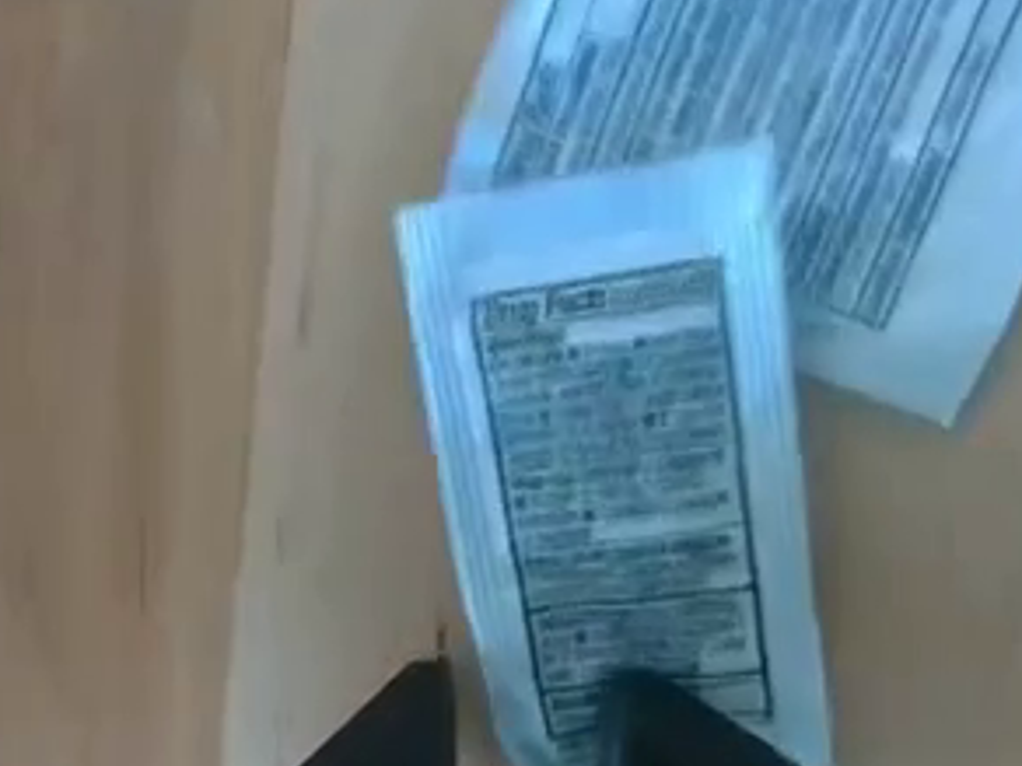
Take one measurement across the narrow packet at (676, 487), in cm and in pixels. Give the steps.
Physical size ≈ 3.2 cm
Opposite edges: (448, 527), (803, 466)
Apparent size = √((803 - 448)² + (527 - 466)²) = 360 px
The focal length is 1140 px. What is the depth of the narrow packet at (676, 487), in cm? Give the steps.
Distance from the camera = focal length × physical size / apparent size = 1140 × 3.2 / 360 = 10.1 cm
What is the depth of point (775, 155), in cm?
9.6
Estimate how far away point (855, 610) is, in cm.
10.4
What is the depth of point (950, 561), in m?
0.103
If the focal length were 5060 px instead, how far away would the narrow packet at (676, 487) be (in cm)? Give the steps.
Distance from the camera = focal length × physical size / apparent size = 5060 × 3.2 / 360 = 45.0 cm
